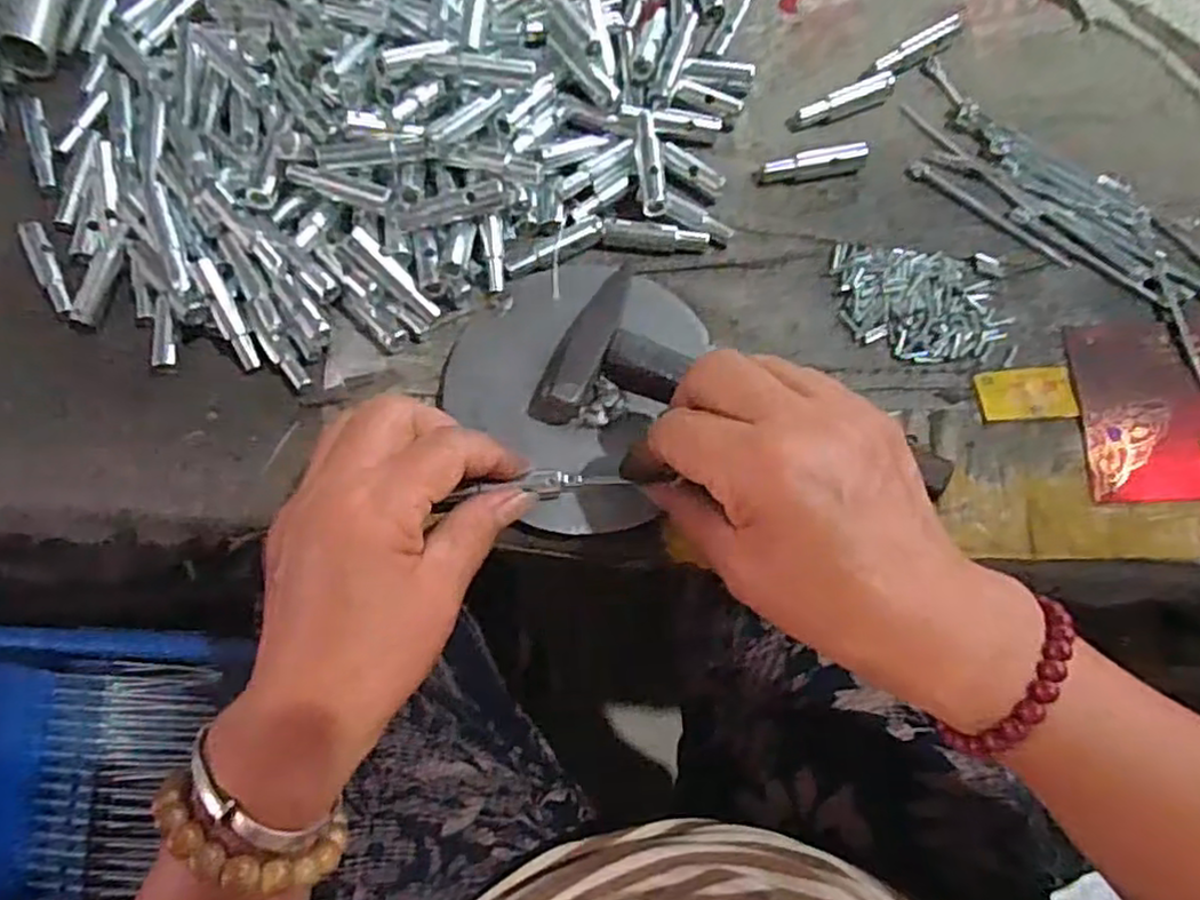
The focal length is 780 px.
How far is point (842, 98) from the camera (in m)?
0.381
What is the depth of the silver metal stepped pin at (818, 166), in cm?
37.5
